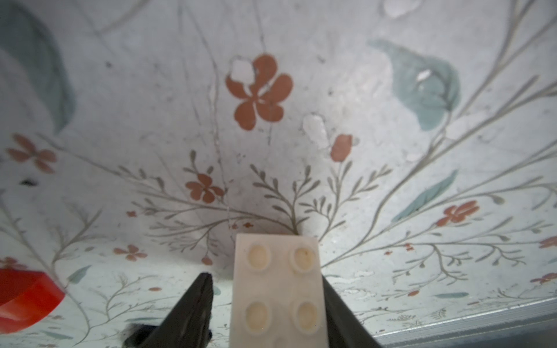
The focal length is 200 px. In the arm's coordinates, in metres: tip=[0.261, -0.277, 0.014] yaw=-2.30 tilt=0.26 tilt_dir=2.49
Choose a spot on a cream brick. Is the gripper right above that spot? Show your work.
Cream brick: pixel (277, 289)
Spot straight below the gripper: (265, 265)
Gap right in the image: about 0.003 m
Gap up in the image: about 0.023 m, after correcting for the viewing angle (in raw pixels, the point is below the landing spot)
Image right, in the arm's axes = (cos(yaw), sin(yaw)) = (cos(-2.30), sin(-2.30)) = (-0.666, -0.746)
Image up, in the arm's axes = (-sin(yaw), cos(yaw)) = (0.746, -0.666)
Move = gap right * image right + gap up * image up = 0.003 * (-0.666, -0.746) + 0.023 * (0.746, -0.666) = (0.015, -0.018) m
Target = tip + move = (0.261, -0.277) + (0.015, -0.018) = (0.276, -0.295) m
Distance to move = sqrt(0.015^2 + (-0.018)^2) = 0.023 m
Lined up (within 0.02 m)? 0.023 >= 0.02, so no
